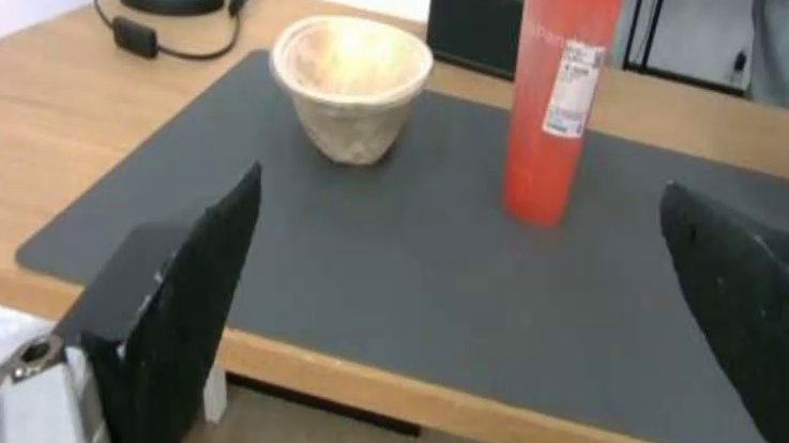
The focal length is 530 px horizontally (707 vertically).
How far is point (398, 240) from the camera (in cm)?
40.9
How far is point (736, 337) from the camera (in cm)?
10.5
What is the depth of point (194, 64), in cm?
61.1
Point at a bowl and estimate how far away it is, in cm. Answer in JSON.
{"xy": [353, 72], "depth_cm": 56.5}
